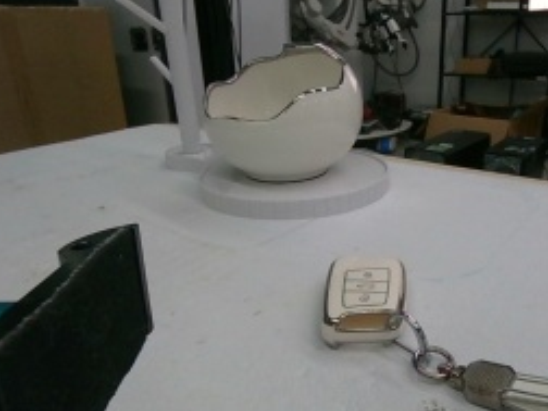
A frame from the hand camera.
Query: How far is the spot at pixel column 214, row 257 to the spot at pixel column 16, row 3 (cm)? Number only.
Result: 205.9
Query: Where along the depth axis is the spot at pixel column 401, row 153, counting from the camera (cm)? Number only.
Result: 289.8
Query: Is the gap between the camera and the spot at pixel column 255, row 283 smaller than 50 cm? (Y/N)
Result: Y
